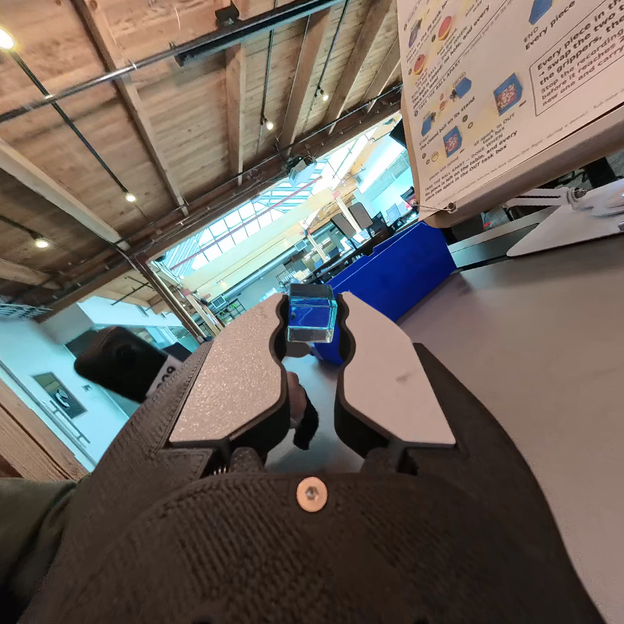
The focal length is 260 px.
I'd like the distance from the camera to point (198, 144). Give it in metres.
It's roughly 3.979 m from the lens.

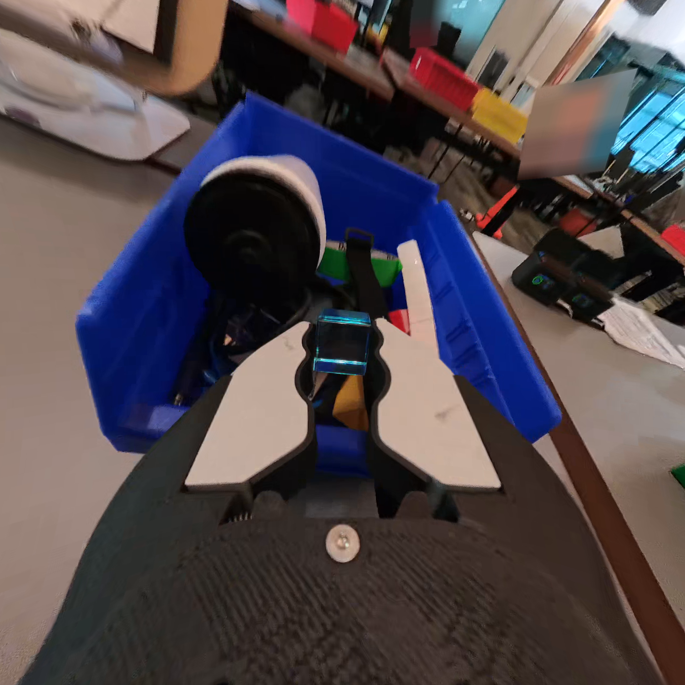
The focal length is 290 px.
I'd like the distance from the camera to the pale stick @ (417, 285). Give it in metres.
It's roughly 0.258 m from the lens.

